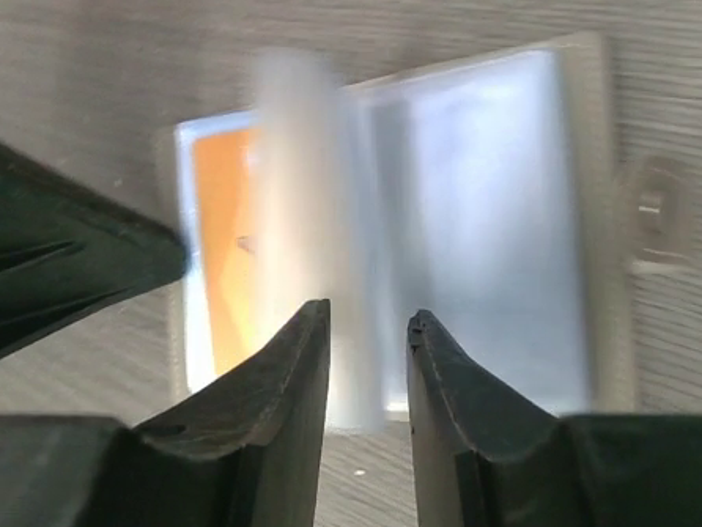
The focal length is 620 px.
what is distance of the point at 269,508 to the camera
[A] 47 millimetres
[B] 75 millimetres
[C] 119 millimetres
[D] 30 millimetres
[B] 75 millimetres
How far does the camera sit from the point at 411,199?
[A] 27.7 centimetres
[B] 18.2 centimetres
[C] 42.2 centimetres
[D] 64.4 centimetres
[B] 18.2 centimetres
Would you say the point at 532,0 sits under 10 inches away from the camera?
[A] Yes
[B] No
[A] Yes
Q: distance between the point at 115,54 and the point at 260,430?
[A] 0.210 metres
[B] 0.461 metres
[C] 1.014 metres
[A] 0.210 metres
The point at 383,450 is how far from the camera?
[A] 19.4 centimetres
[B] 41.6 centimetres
[A] 19.4 centimetres
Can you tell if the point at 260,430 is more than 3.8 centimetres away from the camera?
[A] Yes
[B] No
[A] Yes
